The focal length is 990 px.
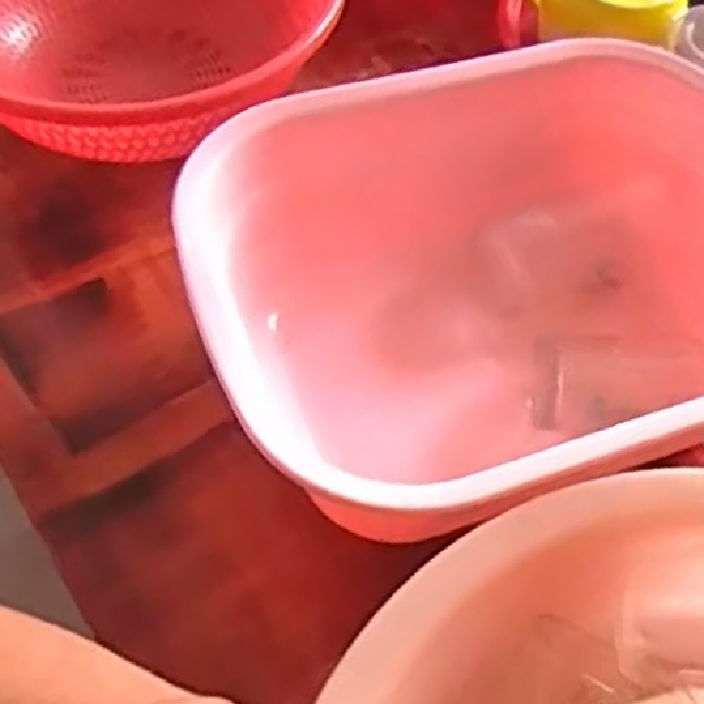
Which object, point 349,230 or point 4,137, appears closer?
point 349,230

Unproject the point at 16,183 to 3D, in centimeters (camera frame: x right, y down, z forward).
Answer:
(-20.7, -10.5, 62.1)

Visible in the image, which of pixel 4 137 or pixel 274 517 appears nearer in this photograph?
pixel 274 517

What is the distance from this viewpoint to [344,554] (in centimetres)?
47.6

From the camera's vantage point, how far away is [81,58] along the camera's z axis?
68.8cm

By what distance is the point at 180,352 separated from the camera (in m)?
0.55

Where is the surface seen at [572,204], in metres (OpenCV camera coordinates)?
(0.126, -0.084, 0.553)

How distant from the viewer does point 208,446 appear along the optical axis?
1.709ft

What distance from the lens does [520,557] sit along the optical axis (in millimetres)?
377

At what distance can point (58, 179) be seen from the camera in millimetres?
622

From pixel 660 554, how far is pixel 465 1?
0.49 m

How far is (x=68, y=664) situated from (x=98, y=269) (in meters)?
0.32

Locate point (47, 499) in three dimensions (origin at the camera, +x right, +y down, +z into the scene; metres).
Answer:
(-0.149, 0.071, 0.504)

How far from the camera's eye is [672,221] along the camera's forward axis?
1.813 ft

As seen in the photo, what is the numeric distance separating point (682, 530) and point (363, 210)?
0.25 metres

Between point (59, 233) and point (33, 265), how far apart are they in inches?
1.04

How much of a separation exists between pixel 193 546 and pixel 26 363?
5.79 inches

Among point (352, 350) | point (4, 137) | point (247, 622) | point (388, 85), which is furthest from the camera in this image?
point (4, 137)

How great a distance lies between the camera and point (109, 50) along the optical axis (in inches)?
27.79

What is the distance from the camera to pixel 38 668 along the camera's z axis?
12.10 inches

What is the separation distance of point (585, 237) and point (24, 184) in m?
0.34

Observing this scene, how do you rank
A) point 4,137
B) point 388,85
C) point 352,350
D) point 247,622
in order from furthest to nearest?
point 4,137, point 352,350, point 388,85, point 247,622
